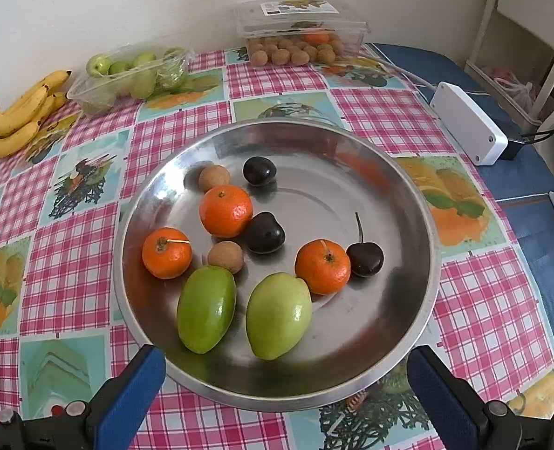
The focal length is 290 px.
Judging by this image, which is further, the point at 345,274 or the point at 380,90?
the point at 380,90

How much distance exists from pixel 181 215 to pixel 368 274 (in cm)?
15.9

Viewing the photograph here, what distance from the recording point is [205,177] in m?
0.24

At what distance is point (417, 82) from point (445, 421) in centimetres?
44.6

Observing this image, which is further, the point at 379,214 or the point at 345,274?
the point at 379,214

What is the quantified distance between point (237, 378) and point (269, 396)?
0.096 ft

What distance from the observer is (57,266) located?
0.22 m

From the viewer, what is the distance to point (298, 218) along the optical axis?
9.23 inches

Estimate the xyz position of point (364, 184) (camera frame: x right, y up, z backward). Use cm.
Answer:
(7.5, 3.7, -24.1)

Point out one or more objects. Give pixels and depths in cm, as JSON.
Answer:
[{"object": "white box", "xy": [468, 123], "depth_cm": 27.0}, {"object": "round metal plate", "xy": [384, 346], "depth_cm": 15.4}]

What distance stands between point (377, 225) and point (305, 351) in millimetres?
117

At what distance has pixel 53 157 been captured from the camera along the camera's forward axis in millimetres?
311

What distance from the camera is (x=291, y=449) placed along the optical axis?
0.14m

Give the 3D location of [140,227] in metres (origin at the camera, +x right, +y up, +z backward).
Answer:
(-0.107, 0.001, -0.209)

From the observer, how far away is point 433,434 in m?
0.13

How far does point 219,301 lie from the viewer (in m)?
0.17

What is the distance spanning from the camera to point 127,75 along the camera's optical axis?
305 mm

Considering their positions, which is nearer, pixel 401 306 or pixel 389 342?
pixel 389 342
